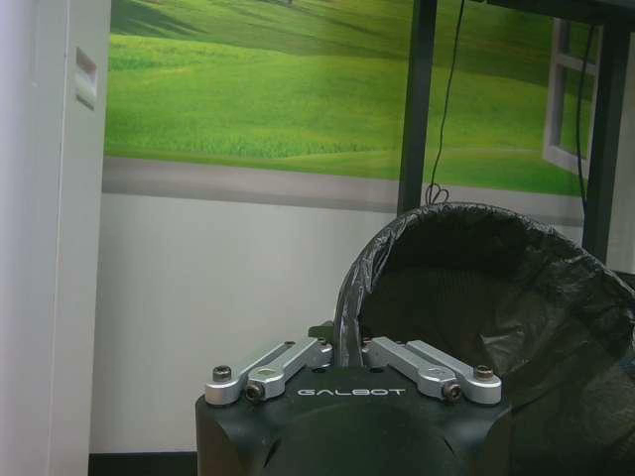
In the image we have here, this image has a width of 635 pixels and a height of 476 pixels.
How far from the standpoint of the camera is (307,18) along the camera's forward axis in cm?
96.1

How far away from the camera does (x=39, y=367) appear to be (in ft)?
1.653

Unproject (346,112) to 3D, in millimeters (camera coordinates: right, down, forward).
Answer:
(70, -335, 990)

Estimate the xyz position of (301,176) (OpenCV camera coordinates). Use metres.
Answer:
(-0.045, -0.171, 0.981)

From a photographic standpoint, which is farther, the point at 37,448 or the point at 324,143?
the point at 324,143

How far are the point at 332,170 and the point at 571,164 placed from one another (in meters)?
0.687

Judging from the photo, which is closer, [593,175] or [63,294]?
[63,294]

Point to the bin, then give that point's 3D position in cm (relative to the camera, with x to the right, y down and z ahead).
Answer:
[496, 297], at (13.2, 4.0, 28.9)

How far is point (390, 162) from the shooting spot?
1.015m

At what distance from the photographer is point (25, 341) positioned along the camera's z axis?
0.462m

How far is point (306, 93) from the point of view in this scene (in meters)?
0.971

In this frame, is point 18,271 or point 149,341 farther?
point 149,341

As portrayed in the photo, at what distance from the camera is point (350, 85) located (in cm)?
98.7

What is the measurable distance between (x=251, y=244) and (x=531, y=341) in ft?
2.516

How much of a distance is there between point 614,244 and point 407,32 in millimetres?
798

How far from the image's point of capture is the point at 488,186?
1.062 metres

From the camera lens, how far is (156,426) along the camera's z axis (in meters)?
0.965

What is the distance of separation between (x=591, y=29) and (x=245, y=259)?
1.137m
